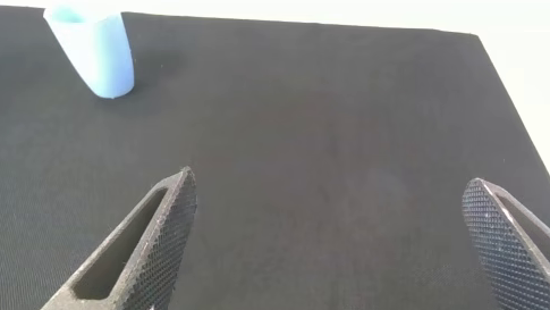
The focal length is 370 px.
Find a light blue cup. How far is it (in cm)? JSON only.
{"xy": [87, 28], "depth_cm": 39.2}
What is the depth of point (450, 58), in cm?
57.4
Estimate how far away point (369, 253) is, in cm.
33.4
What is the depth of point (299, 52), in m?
0.56
